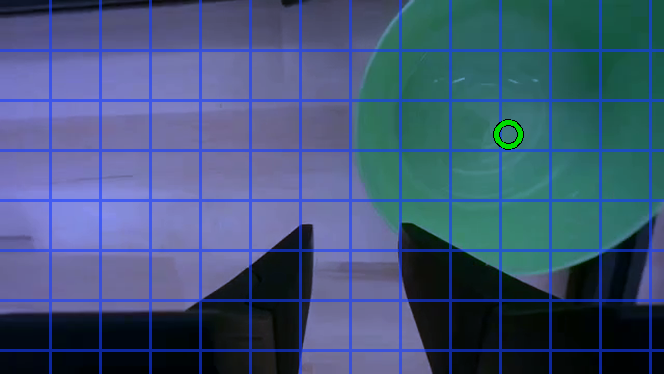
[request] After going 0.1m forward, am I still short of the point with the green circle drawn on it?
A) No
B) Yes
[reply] A) No
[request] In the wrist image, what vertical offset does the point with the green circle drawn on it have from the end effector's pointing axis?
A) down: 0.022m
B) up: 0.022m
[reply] B) up: 0.022m
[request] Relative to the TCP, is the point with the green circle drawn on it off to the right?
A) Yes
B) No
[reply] A) Yes
